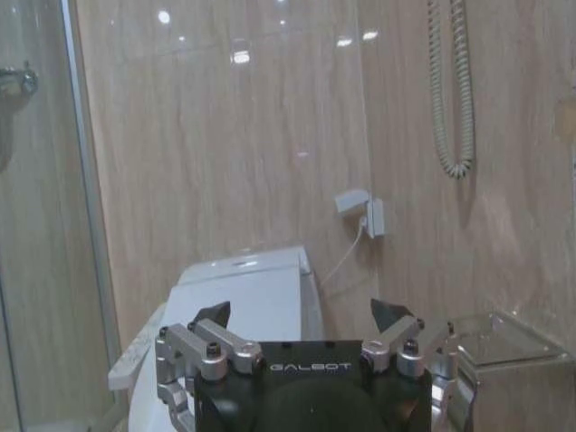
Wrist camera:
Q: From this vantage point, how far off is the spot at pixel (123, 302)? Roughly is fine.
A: Around 117 centimetres.
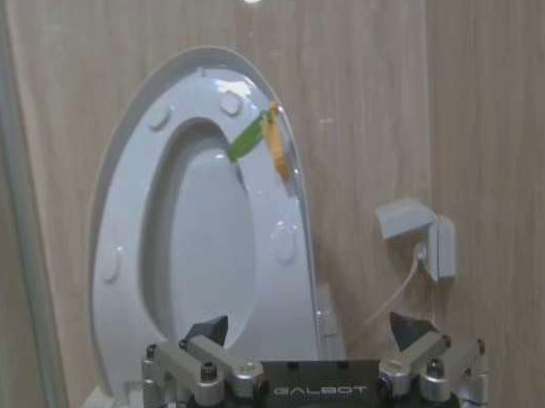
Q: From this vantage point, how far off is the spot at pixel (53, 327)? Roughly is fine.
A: Around 99 centimetres.
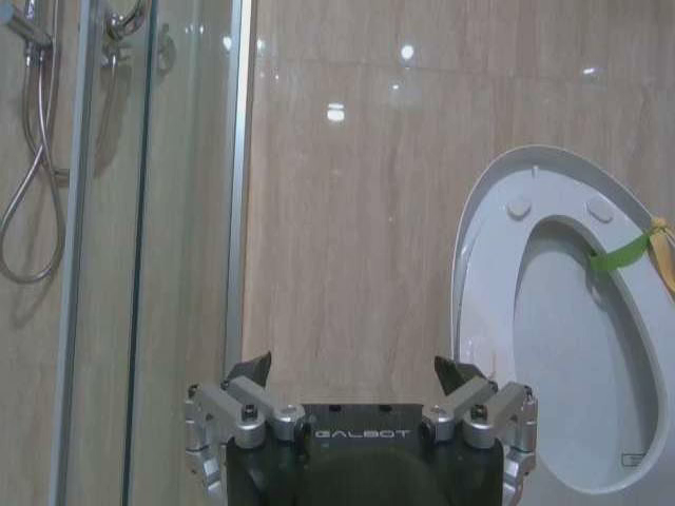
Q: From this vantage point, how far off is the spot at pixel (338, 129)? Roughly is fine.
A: Around 85 centimetres.
